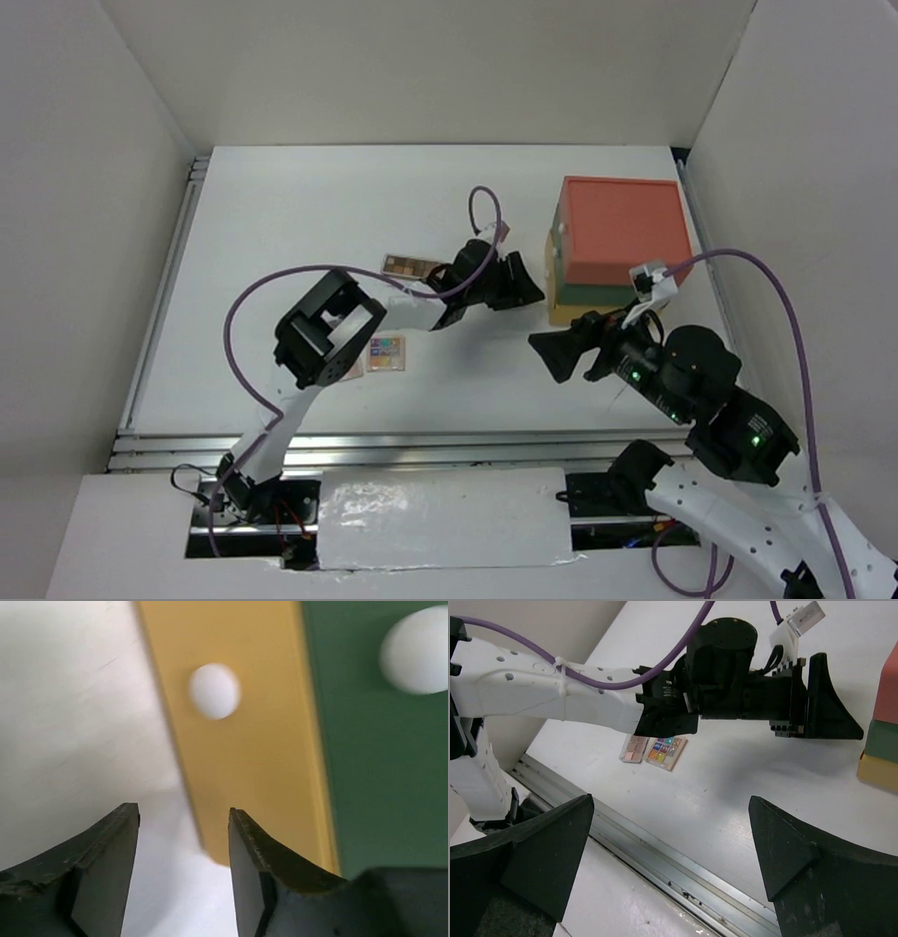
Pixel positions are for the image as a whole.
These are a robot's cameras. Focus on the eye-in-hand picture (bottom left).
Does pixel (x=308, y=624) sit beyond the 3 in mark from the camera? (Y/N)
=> Y
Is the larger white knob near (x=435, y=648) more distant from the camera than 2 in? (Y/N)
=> Y
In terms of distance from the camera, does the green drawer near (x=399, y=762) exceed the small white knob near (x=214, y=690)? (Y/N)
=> N
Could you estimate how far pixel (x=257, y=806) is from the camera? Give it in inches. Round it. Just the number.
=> 6
